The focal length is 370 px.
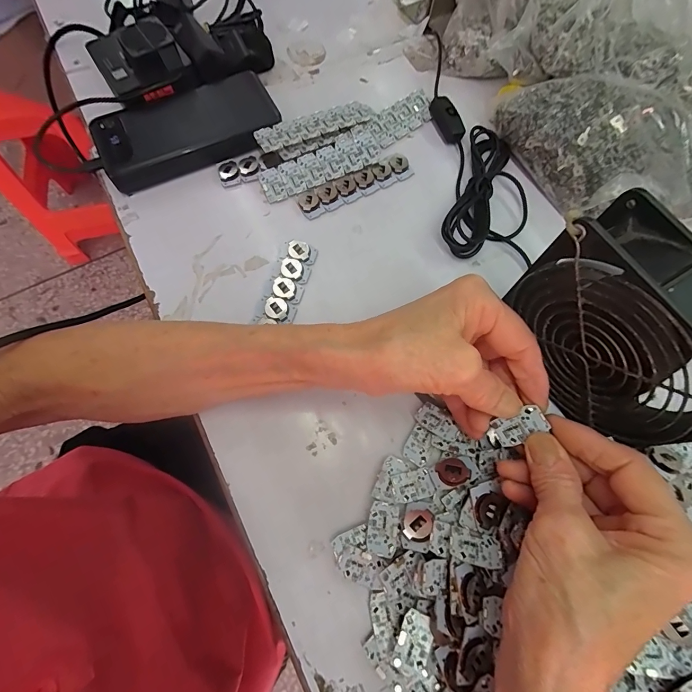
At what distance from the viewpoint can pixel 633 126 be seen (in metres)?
0.296

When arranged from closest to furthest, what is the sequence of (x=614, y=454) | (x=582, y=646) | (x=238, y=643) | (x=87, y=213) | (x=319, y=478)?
(x=582, y=646)
(x=614, y=454)
(x=319, y=478)
(x=238, y=643)
(x=87, y=213)

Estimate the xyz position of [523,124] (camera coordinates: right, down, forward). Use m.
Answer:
(0.152, -0.189, 0.314)

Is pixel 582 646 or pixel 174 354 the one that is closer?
pixel 582 646

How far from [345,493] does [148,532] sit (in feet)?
0.670

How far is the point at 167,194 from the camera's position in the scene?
0.323 meters

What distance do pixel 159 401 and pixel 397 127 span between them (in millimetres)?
312

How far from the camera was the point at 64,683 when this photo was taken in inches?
7.27

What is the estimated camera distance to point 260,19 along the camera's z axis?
15.30 inches

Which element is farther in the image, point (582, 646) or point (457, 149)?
point (457, 149)

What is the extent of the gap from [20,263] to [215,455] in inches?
58.88

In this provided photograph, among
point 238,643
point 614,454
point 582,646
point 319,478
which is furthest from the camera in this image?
point 238,643

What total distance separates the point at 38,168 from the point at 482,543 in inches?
66.03

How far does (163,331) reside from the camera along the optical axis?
22.1cm

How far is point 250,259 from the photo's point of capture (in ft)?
0.981

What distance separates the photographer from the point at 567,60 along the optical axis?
1.027 feet

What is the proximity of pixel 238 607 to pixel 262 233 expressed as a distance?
326mm

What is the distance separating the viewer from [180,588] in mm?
304

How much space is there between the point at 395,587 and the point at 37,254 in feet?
5.252

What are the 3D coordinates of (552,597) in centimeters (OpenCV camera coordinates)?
(8.5, 10.4, 15.2)

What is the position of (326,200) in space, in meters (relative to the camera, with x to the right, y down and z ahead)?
(-0.017, -0.125, 0.314)

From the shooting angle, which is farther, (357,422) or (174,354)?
(357,422)

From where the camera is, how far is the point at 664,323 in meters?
0.162
